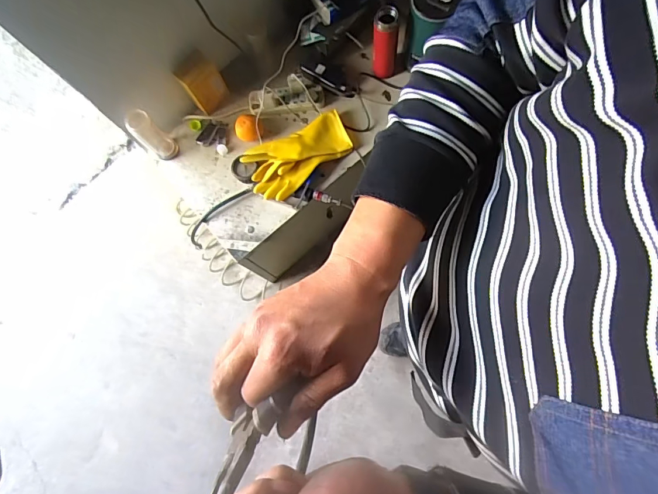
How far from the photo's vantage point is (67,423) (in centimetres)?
120.2

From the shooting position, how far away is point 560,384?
0.236m

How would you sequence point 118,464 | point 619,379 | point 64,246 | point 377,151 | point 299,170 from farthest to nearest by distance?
point 64,246 > point 118,464 > point 299,170 > point 377,151 > point 619,379

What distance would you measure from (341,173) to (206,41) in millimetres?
394

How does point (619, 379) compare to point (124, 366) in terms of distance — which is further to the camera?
point (124, 366)

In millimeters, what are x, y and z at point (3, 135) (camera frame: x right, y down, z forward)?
(-1085, -371, 1383)

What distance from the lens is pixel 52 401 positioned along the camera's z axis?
1.213 metres

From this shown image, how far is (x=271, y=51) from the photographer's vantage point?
0.898 metres

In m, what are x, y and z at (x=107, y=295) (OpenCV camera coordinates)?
(-0.675, 0.148, 1.266)

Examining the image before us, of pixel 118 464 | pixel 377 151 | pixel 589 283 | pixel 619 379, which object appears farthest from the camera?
pixel 118 464

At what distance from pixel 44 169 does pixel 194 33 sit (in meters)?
0.825

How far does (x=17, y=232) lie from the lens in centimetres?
134.0

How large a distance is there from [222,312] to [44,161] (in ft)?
2.499

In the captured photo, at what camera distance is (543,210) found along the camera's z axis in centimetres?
26.8

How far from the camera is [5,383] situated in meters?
1.237

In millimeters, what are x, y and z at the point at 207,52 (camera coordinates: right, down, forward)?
(-259, -413, 881)

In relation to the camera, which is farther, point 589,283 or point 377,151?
point 377,151

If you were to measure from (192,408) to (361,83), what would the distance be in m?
0.998

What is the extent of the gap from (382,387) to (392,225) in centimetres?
98.1

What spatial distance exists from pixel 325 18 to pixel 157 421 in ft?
3.745

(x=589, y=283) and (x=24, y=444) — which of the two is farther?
(x=24, y=444)

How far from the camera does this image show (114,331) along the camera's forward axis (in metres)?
1.245

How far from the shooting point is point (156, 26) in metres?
0.814
